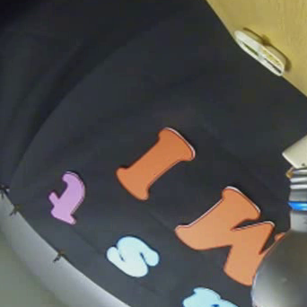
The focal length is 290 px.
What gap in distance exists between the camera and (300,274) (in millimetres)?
78

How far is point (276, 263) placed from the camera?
8.9 centimetres

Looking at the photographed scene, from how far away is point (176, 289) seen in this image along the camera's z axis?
2.814 feet

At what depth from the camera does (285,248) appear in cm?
9.1

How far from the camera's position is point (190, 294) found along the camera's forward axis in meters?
0.843

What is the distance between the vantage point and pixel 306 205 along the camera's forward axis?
0.288ft

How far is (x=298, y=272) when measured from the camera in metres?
0.079

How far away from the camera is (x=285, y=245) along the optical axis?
92 millimetres
